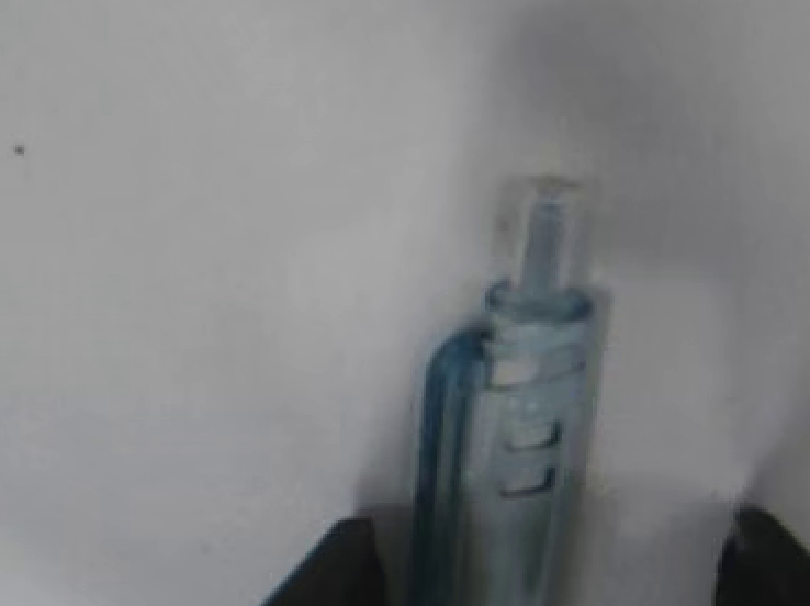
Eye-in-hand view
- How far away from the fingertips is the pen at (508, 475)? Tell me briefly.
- The distance separating the pen at (508, 475) from the fingertips is 0.019 meters.
